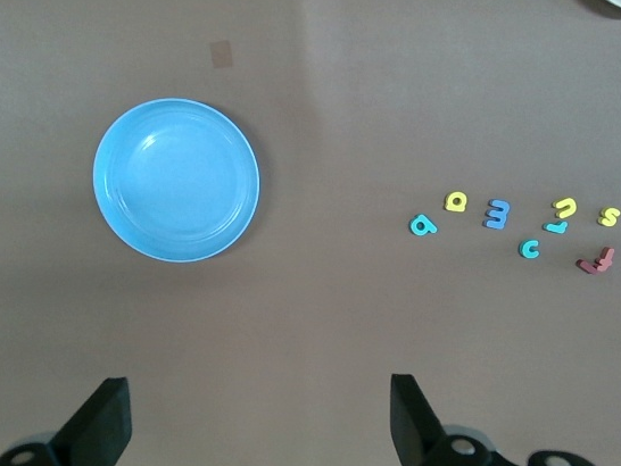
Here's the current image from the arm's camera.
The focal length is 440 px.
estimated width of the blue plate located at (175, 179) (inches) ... 7.8
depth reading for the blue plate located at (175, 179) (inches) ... 21.5
